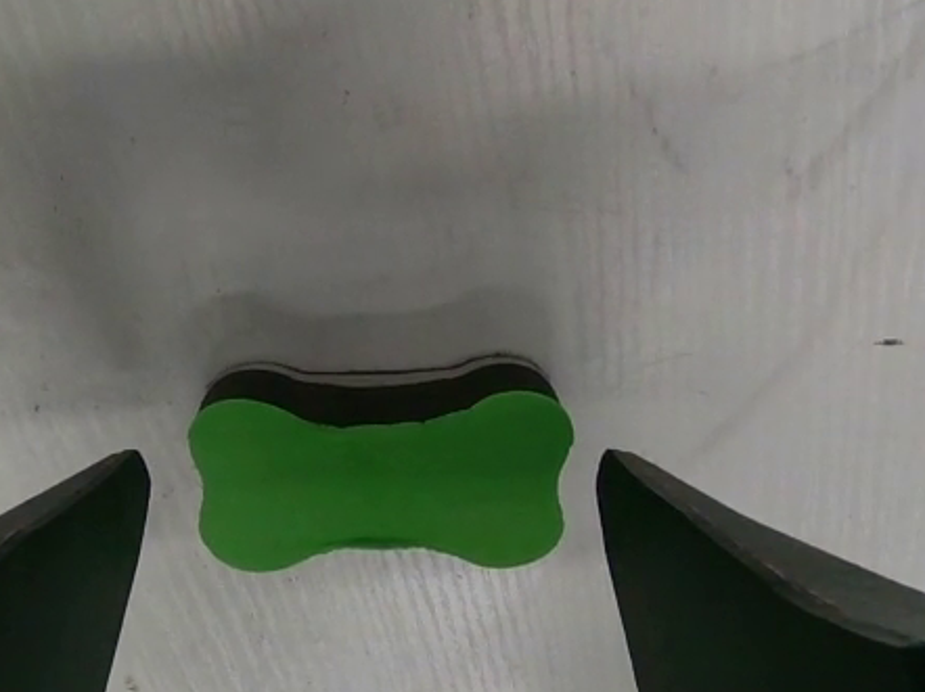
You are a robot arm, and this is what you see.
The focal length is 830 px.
**What depth would a depth sensor at the camera report for the green bone-shaped eraser at (379, 475)? Tell me briefly.**
About 0.152m.

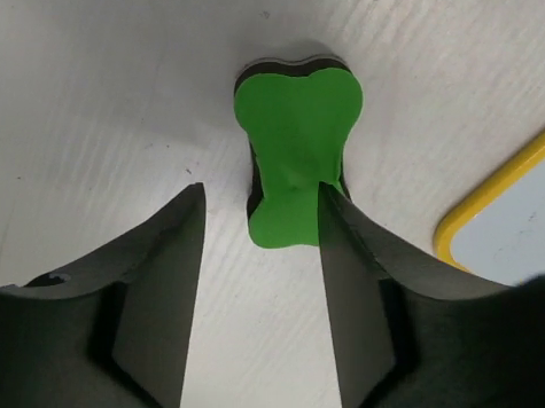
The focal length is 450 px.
**What depth would a depth sensor at the camera report for the eraser at (297, 140)? Tell me briefly.**
About 0.146m.

